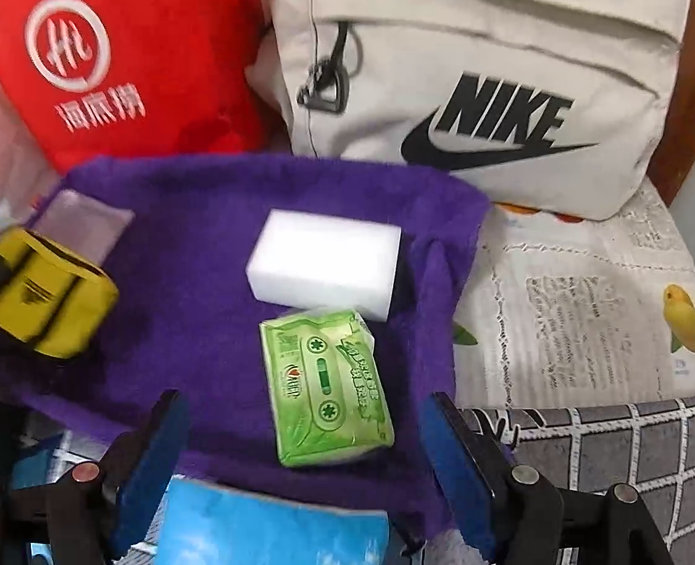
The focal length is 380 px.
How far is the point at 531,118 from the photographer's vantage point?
210 millimetres

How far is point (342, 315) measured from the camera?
0.194m

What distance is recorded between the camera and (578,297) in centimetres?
22.9

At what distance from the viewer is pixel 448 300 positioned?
0.640 ft

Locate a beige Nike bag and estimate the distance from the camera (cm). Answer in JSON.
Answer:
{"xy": [482, 81], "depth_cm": 20.2}

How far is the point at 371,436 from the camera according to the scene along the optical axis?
0.157m

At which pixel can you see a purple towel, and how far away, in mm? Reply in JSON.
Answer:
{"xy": [199, 322], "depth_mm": 221}

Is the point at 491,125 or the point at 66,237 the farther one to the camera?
the point at 66,237

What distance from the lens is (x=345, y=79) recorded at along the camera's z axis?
0.220m

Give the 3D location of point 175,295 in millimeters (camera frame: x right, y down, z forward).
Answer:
(-113, 8, 233)

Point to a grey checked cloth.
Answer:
[668, 494]

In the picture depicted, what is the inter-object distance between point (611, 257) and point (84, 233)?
16.83 inches

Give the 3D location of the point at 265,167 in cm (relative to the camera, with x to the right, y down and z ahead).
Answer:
(-5.7, -8.3, 26.0)

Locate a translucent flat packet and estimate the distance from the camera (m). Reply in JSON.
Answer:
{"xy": [85, 220], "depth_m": 0.264}

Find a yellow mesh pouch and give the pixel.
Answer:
[48, 297]

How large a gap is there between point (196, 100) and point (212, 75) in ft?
0.077

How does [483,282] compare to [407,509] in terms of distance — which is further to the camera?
[483,282]

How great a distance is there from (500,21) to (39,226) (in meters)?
0.383

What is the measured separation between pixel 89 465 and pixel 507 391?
20.2 centimetres

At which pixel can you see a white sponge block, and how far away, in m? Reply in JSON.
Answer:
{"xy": [326, 262], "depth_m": 0.206}

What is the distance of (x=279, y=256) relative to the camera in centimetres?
20.9

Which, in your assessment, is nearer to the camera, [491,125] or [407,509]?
[407,509]

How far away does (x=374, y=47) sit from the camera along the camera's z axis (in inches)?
8.04
